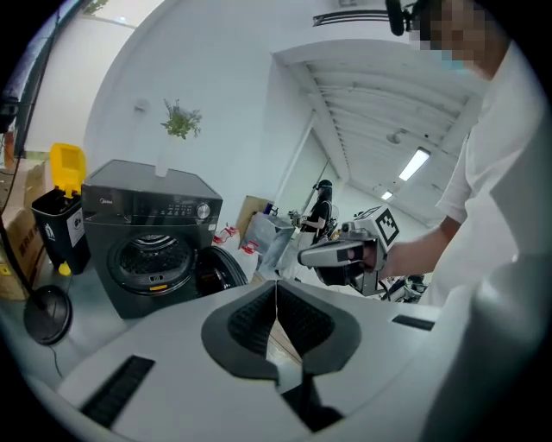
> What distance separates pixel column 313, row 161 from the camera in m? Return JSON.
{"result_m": 2.886}
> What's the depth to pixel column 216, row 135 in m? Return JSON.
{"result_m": 1.021}
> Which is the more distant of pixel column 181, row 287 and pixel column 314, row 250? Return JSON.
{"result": "pixel column 181, row 287"}
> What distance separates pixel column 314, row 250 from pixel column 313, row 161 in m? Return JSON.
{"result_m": 3.177}
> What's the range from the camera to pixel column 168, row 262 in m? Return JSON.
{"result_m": 0.603}
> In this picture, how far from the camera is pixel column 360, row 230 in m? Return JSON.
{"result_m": 0.209}
